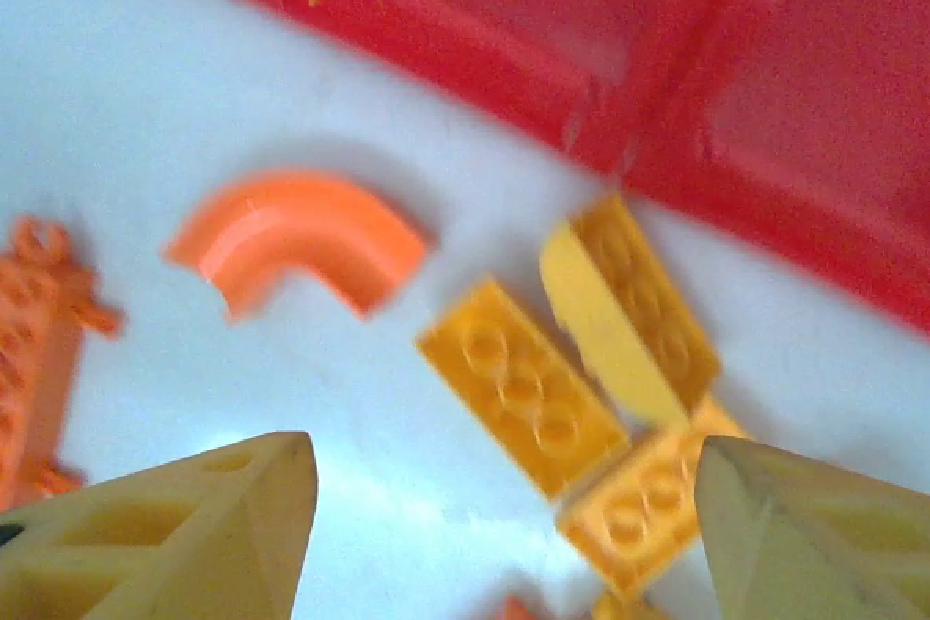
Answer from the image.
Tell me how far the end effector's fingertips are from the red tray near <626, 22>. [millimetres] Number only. 145
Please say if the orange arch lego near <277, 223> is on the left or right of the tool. left
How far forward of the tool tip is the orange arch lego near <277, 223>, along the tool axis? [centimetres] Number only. 10.9
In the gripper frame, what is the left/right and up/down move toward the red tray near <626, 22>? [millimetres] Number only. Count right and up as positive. 36, 48
